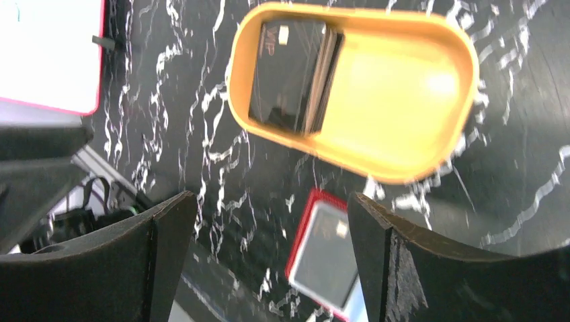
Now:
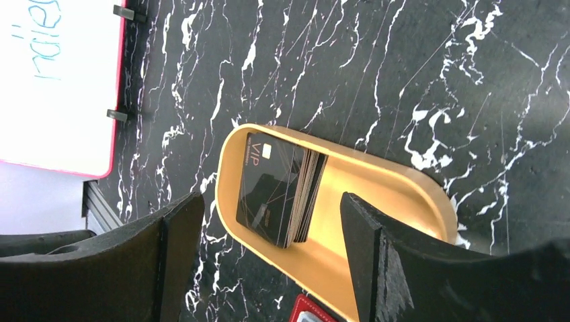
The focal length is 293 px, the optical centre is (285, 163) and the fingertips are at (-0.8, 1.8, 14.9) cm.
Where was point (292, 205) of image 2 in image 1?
[310, 90]
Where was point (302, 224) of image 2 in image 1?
[319, 108]
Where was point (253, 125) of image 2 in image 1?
[269, 6]
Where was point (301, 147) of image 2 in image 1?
[323, 20]
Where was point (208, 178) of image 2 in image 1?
[210, 93]
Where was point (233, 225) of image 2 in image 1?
[246, 120]
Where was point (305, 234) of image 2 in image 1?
[321, 120]
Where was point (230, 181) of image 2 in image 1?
[243, 78]
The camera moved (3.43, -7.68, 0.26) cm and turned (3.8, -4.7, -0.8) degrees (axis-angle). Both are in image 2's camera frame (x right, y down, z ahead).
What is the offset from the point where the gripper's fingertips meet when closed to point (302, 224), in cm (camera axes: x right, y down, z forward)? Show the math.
In image 1: (319, 108)
Lens distortion: small
With the camera's turn undone = (319, 108) rotated by (-3.8, 4.7, 0.8) degrees = (344, 128)
Shift in y = 128 - 224 = -96 px
Pixels from centre = 128 - 163 = -35 px
Depth = (focal length * move down - pixels from centre * move ahead) / shift = (293 * (-7.68) - (-35) * 0.26) / (-96) = (-2250.24 - (-9.1)) / (-96) = -2241.14 / (-96) = 23.3 cm
Right of the camera = (x - centre x) * depth / focal length = (302 - 285) * 23.3 / 293 = 1.4 cm
Down from the camera = (y - centre y) * depth / focal length = (224 - 163) * 23.3 / 293 = 4.9 cm
From the fingertips = (right, down, depth) - fingertips = (1.4, 4.9, 23.3) - (-0.8, 1.8, 14.9) = (2.2, 3.1, 8.4) cm
If I closed now, would that point be between the fingertips? no
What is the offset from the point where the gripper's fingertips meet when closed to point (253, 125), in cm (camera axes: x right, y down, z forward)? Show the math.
In image 1: (269, 6)
Lens distortion: small
With the camera's turn undone = (269, 6) rotated by (-3.8, 4.7, 0.8) degrees = (295, 30)
Shift in y = 30 - 125 = -95 px
Pixels from centre = 30 - 163 = -133 px
Depth = (focal length * move down - pixels from centre * move ahead) / shift = (293 * (-7.68) - (-133) * 0.26) / (-95) = (-2250.24 - (-34.58)) / (-95) = -2215.66 / (-95) = 23.3 cm
Right of the camera = (x - centre x) * depth / focal length = (253 - 285) * 23.3 / 293 = -2.5 cm
Down from the camera = (y - centre y) * depth / focal length = (125 - 163) * 23.3 / 293 = -3.0 cm
From the fingertips = (right, down, depth) - fingertips = (-2.5, -3.0, 23.3) - (-0.8, 1.8, 14.9) = (-1.7, -4.8, 8.4) cm
If I closed now, would that point be between the fingertips? no
